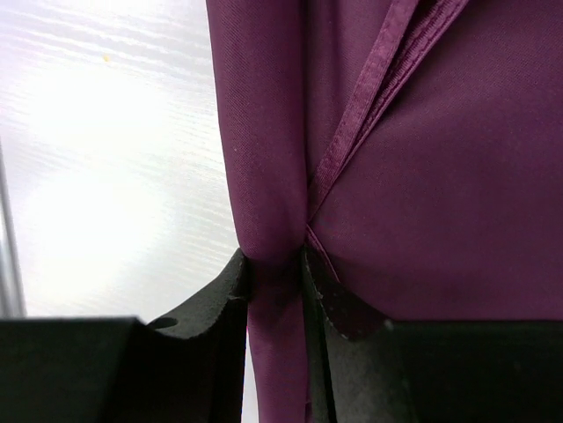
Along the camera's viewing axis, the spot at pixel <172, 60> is 144 millimeters out.
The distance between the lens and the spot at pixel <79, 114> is 172 millimeters.
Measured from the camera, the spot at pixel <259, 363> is 155 millimeters away.
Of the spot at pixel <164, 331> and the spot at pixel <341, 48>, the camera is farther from the spot at pixel <341, 48>.
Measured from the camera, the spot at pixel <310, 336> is 111 millimeters away.
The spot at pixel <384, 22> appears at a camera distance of 111 millimeters.
